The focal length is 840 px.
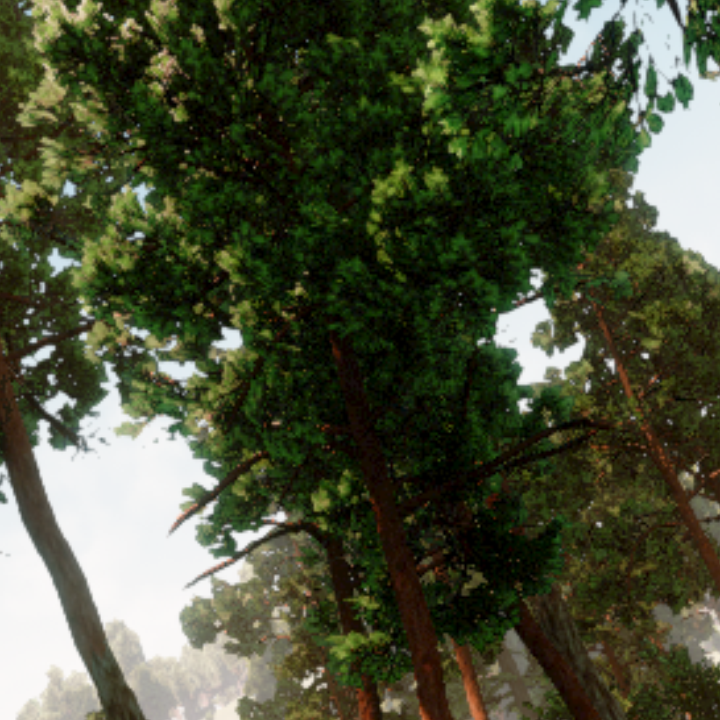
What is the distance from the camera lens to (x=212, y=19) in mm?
13092

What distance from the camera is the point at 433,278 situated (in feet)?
32.5

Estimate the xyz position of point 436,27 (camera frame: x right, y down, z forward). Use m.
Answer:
(0.64, -2.63, 7.41)

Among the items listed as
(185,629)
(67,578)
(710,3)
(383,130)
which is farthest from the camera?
(185,629)

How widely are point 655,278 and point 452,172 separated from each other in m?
31.7

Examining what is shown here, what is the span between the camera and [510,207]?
1029 centimetres

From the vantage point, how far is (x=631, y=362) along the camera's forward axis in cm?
4117

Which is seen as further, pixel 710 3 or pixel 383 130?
pixel 383 130

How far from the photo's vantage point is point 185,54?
1076 cm

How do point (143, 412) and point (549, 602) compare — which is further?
point (549, 602)

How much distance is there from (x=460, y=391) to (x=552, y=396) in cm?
245

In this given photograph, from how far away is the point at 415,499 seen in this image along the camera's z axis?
502 inches

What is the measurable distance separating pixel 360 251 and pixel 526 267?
3.04 m

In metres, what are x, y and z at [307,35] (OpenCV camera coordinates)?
(-0.73, -4.55, 13.19)

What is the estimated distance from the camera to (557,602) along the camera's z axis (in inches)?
900

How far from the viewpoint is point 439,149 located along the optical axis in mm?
11063

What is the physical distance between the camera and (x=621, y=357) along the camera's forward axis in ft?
138

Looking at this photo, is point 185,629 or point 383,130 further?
point 185,629

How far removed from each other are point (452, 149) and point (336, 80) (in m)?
4.55

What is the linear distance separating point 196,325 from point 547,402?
396 inches

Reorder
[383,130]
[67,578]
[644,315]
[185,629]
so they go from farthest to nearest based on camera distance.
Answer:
[185,629]
[644,315]
[67,578]
[383,130]

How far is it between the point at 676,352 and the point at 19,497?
1133 inches

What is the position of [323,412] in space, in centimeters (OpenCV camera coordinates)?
(-68, 113, 1631)
